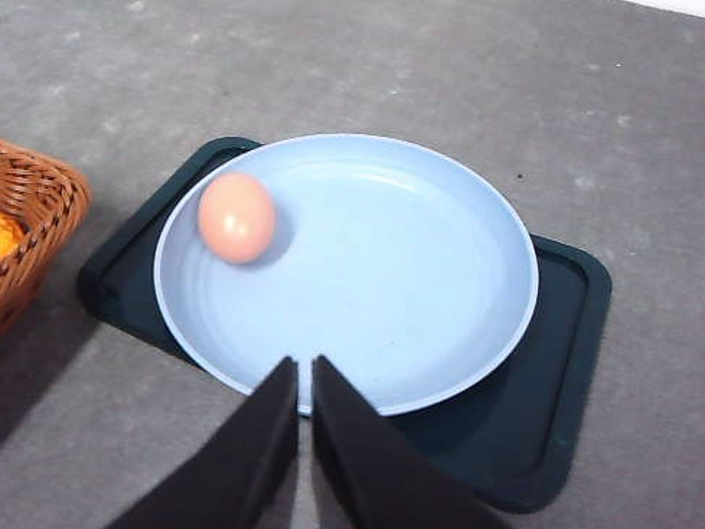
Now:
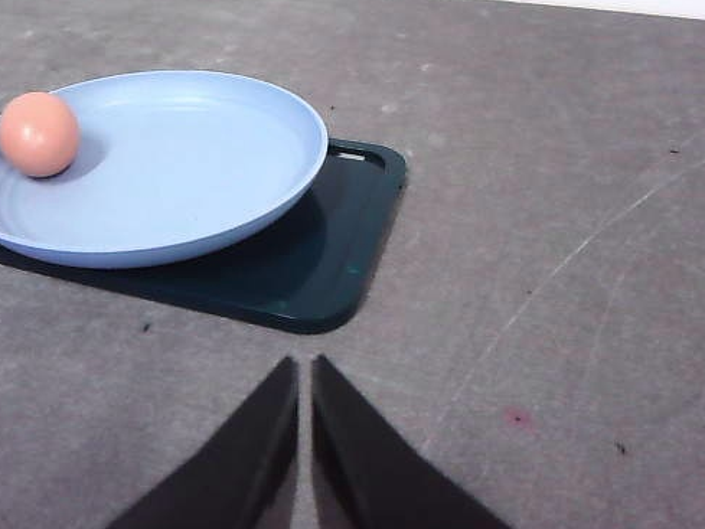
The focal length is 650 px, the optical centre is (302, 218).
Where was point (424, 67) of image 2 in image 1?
[622, 119]
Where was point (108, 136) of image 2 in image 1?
[295, 211]
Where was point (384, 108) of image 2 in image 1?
[578, 182]
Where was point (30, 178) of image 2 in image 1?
[225, 262]
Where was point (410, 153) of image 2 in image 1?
[610, 256]
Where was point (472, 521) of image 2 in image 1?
on the gripper
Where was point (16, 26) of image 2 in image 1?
[181, 26]
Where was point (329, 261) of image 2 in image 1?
[532, 416]
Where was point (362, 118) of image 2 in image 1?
[554, 196]
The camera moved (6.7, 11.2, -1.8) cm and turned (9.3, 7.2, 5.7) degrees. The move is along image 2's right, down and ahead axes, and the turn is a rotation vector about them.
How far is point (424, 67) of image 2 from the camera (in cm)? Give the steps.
In image 1: (622, 119)
Lens distortion: small
Corrected for the turn = (622, 119) rotated by (-9.3, -7.2, -5.7) degrees = (517, 202)
Shift in y = 202 − 67 = 135 px
Pixels from centre = 202 − 218 = -16 px
Depth = (focal length × move down − pixels from centre × move ahead) / shift = (650 × 11.2 − (-16) × (-1.8)) / 135 = (7280 − 28.8) / 135 = 7251.2 / 135 = 53.7 cm
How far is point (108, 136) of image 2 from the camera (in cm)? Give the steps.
In image 1: (295, 211)
Lens distortion: small
Corrected for the turn = (295, 211) rotated by (-9.3, -7.2, -5.7) degrees = (217, 323)
Shift in y = 323 − 136 = 187 px
Pixels from centre = 323 − 218 = 105 px
Depth = (focal length × move down − pixels from centre × move ahead) / shift = (650 × 11.2 − 105 × (-1.8)) / 187 = (7280 − (-189)) / 187 = 7469 / 187 = 39.9 cm
